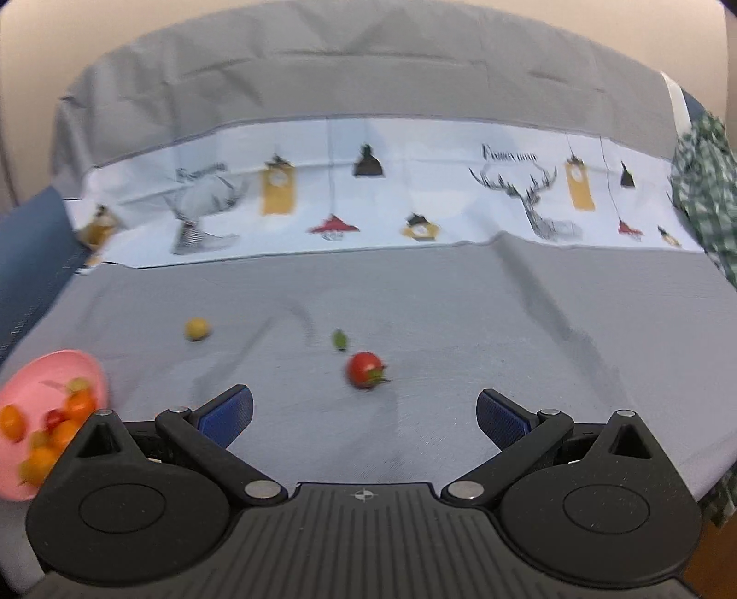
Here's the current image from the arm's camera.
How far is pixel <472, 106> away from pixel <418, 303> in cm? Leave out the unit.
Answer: 46.1
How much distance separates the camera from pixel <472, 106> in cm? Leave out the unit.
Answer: 57.5
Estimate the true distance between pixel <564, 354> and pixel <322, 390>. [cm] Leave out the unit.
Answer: 24.6
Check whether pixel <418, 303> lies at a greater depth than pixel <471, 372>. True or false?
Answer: true
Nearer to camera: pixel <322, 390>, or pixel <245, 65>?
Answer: pixel <322, 390>
